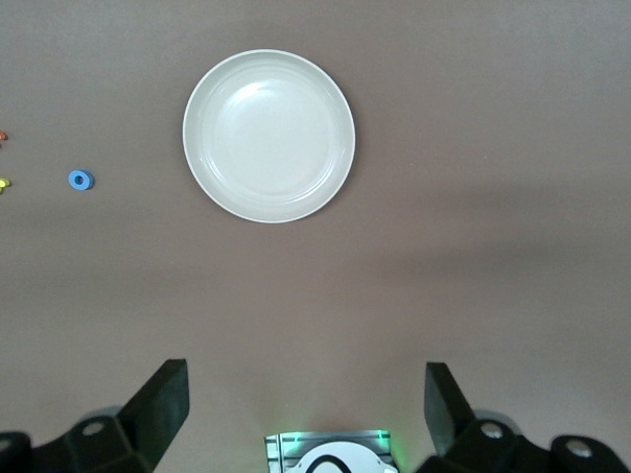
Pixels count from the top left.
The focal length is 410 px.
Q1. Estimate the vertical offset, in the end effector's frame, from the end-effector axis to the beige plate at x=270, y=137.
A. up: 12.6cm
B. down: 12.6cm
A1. A. up: 12.6cm

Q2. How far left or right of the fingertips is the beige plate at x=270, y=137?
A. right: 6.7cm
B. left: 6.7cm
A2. B. left: 6.7cm

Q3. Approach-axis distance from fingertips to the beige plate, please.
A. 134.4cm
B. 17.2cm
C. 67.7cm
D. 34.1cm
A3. D. 34.1cm

